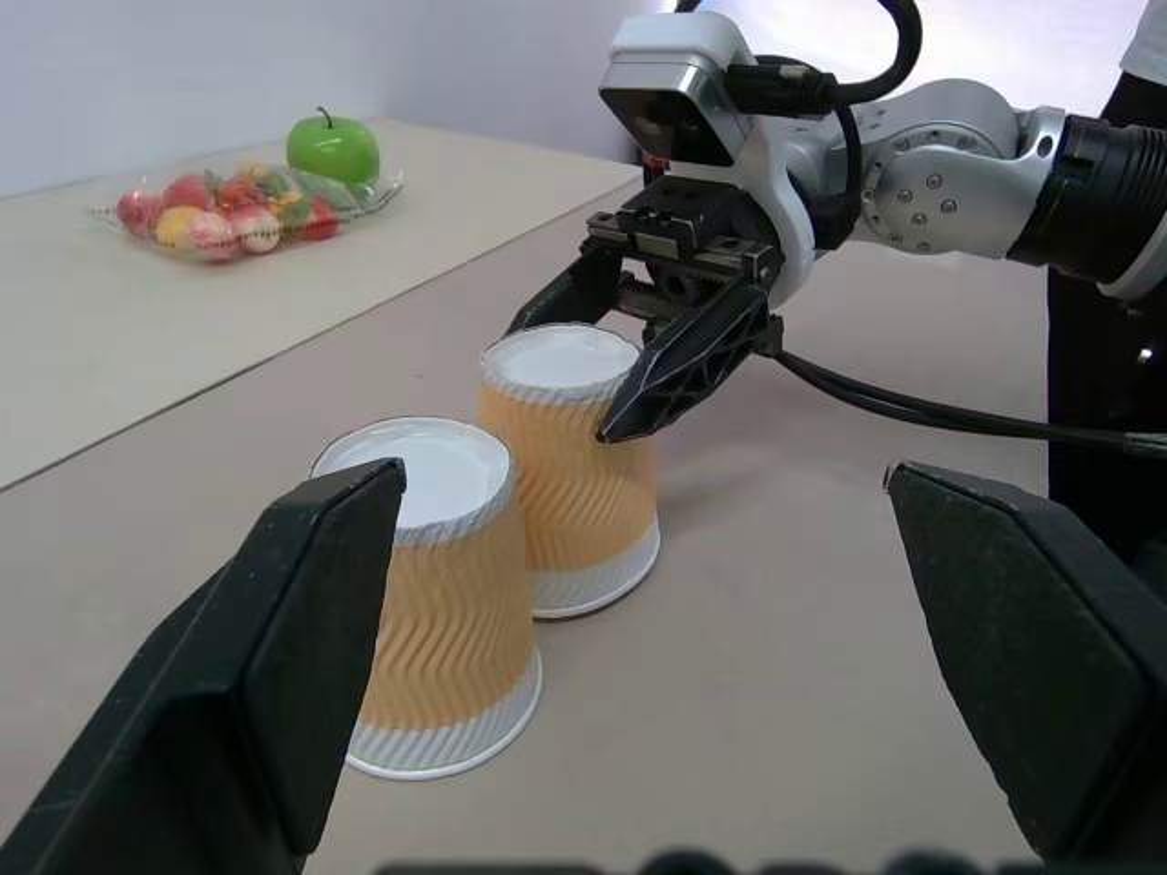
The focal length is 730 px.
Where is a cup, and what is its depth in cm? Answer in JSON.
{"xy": [456, 679], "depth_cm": 20.4}
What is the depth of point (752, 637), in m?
0.251
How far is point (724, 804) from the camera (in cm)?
20.0
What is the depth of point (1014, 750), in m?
0.074
